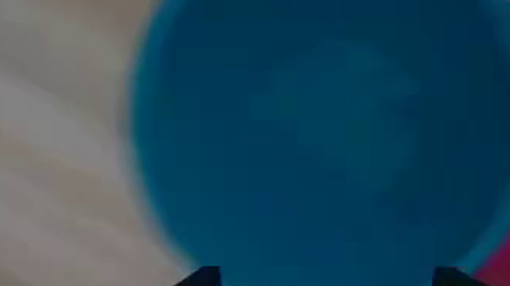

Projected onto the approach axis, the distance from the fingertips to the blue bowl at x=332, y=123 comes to 5.8 inches.
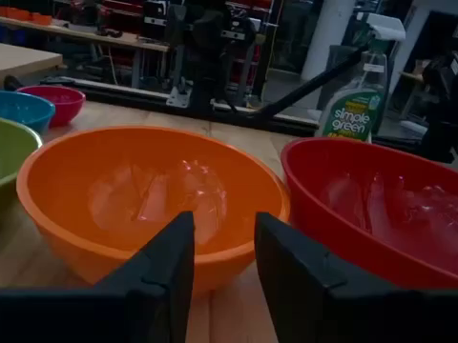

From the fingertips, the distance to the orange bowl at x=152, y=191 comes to 9.8 inches.
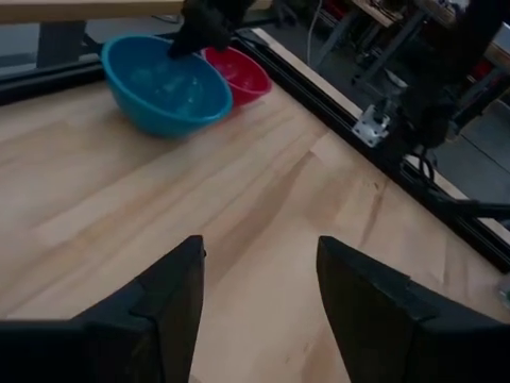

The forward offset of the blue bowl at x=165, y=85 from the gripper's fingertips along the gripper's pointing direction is 14.6 inches.
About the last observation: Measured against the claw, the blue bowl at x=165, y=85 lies left.
